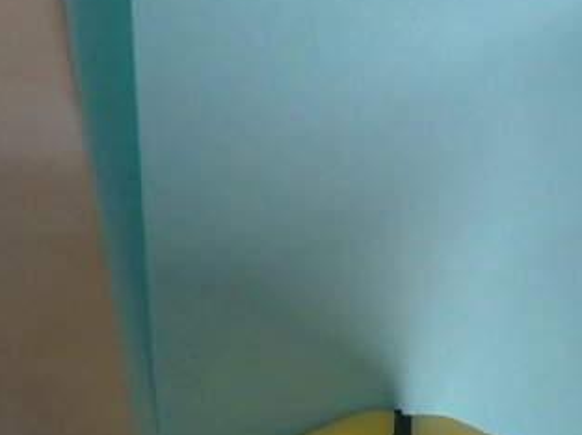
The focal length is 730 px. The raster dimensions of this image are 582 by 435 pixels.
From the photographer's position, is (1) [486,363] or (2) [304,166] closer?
(2) [304,166]

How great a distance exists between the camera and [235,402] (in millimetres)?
83

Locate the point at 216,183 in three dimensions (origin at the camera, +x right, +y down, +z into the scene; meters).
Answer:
(-0.007, -0.003, 0.073)

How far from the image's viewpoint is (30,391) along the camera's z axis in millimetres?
70

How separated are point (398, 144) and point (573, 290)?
0.151ft

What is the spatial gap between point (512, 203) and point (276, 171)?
0.038m

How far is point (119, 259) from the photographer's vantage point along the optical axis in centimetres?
7.1

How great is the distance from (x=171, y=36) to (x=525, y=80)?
0.048 meters

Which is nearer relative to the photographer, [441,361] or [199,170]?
[199,170]

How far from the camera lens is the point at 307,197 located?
0.261 ft

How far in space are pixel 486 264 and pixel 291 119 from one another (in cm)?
3.9

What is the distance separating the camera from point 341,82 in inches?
3.03

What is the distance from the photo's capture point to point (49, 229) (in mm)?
67

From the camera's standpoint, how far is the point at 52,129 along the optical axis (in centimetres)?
6.4

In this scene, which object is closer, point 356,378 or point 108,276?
point 108,276

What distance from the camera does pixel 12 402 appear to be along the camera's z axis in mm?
70

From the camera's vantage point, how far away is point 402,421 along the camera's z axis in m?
0.087

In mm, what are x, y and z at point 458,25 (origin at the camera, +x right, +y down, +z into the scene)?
(19, -22, 82)

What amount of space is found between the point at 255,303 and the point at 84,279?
0.061ft

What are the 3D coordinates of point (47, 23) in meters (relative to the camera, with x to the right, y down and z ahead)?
(-0.019, -0.016, 0.062)
